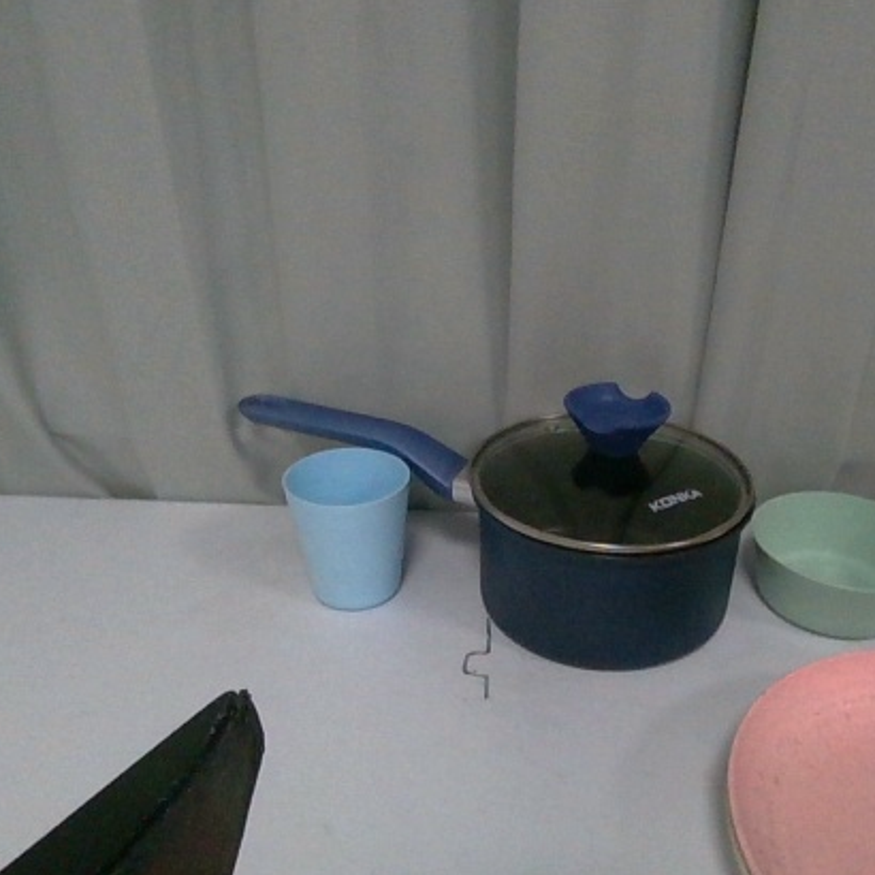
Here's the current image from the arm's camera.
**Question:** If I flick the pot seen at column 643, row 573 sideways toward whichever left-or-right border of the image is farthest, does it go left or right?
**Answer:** left

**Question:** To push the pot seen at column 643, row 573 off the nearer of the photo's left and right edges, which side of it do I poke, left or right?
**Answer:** left

